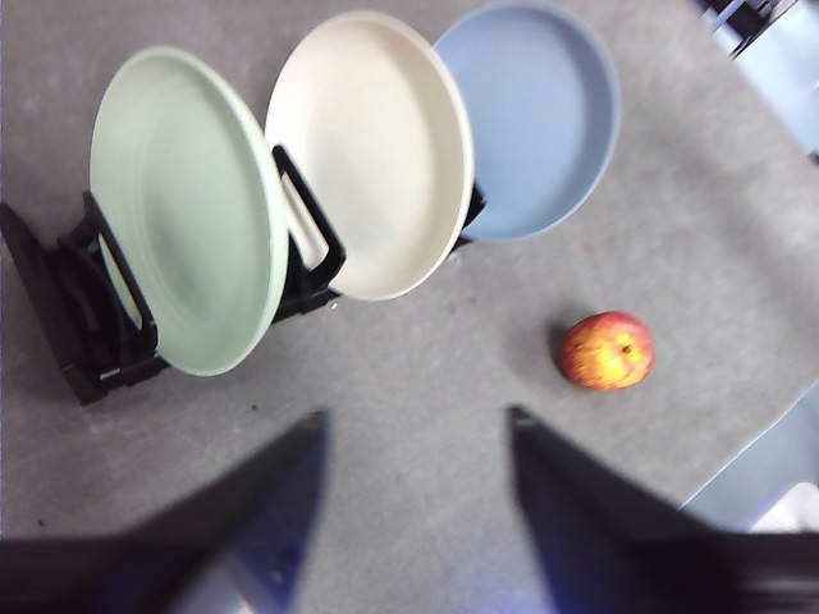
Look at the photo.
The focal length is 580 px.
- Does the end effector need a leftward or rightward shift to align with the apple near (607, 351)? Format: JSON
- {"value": "right"}
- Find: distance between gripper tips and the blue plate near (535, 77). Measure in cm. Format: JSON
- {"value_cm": 44.5}
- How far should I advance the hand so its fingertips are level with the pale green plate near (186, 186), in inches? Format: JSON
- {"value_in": 11.0}
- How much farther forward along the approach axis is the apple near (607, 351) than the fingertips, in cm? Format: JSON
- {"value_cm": 34.3}
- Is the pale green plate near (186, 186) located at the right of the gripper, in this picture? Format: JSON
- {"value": false}
